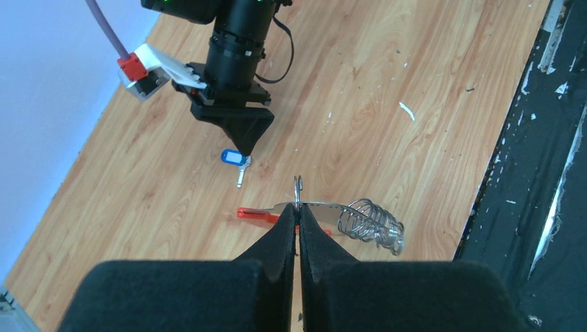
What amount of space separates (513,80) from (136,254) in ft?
1.97

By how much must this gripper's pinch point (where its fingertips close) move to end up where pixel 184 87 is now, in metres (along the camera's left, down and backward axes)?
(0.123, -0.107, -0.173)

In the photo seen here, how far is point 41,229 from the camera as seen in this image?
595 mm

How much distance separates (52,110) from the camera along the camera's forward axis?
0.58m

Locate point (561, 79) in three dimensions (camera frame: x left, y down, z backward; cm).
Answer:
(-30.4, -10.4, -34.1)

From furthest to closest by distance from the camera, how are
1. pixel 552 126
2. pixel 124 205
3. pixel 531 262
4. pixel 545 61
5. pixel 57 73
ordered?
pixel 57 73, pixel 124 205, pixel 545 61, pixel 552 126, pixel 531 262

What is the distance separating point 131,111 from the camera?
603mm

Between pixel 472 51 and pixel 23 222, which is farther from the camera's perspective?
pixel 23 222

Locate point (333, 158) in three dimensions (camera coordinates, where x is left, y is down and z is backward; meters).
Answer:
(-0.049, -0.014, -0.413)

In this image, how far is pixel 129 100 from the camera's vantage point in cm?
61.7

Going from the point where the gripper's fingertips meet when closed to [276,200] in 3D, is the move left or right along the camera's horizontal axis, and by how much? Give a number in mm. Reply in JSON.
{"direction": "left", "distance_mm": 31}

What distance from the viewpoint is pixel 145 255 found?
48.1 cm

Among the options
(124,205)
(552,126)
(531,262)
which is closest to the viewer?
(531,262)

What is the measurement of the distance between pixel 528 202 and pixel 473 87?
6.00 inches

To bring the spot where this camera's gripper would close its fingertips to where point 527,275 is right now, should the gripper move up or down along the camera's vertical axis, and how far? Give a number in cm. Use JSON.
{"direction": "down", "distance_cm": 8.9}

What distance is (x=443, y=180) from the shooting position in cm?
35.5

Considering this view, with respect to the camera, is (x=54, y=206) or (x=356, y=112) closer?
(x=356, y=112)

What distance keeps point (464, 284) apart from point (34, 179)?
78.7cm

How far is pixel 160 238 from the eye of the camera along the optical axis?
481 millimetres

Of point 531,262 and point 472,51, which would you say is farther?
point 472,51

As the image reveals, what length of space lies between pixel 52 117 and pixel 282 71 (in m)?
0.48

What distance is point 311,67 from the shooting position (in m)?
0.47

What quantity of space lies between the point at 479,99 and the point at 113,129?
0.65 m

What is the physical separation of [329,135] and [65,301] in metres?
0.54

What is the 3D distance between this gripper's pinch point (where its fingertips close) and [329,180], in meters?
0.26

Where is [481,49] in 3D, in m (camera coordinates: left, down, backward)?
(-0.238, -0.156, -0.385)

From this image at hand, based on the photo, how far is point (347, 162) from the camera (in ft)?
1.33
